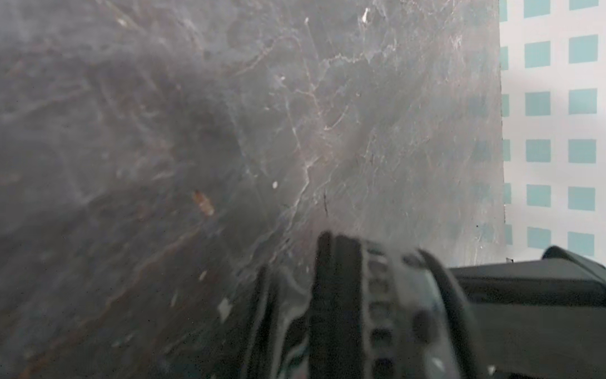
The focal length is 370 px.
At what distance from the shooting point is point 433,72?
222 mm

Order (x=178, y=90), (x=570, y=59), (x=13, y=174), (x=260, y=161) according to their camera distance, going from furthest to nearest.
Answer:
(x=570, y=59)
(x=260, y=161)
(x=178, y=90)
(x=13, y=174)

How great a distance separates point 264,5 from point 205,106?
34 millimetres

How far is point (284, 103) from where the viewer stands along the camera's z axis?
10.8 cm

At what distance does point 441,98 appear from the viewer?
0.771ft

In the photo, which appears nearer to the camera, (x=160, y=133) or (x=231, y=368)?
(x=160, y=133)

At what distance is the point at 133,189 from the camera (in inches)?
2.90

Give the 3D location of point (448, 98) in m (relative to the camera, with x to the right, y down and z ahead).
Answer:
(0.103, -0.060, 0.250)

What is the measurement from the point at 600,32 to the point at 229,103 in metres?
0.514

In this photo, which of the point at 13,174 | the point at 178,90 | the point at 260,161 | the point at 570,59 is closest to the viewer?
the point at 13,174

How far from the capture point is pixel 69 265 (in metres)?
0.066

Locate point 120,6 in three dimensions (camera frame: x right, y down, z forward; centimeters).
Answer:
(-3.3, -3.2, 6.8)

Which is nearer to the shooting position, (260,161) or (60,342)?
(60,342)

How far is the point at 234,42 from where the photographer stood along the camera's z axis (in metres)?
0.091

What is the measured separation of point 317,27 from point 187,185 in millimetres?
67

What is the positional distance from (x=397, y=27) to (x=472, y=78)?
17.3 centimetres

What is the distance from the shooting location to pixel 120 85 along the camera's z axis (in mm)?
70

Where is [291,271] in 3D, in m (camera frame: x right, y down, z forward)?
(-0.003, 0.023, 0.115)

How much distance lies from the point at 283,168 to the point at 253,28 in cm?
3.7

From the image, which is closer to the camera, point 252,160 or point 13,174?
point 13,174

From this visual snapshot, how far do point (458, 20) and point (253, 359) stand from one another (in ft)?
0.876

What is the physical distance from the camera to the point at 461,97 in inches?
11.02

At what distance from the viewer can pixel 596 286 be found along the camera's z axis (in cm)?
10.9
